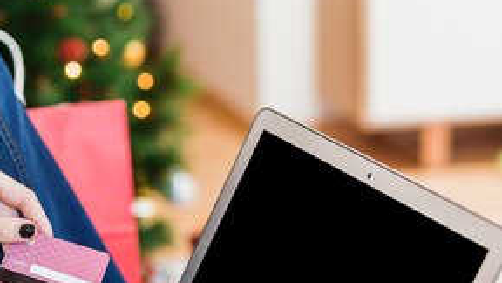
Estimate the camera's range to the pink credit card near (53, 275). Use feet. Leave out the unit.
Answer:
5.2
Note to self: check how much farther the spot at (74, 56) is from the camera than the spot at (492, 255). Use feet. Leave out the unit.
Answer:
4.2
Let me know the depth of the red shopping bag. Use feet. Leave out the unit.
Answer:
7.2
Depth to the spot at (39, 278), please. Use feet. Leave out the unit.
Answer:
5.2
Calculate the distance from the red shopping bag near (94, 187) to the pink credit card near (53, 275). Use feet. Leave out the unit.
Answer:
2.0
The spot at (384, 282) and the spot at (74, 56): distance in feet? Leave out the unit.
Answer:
4.1
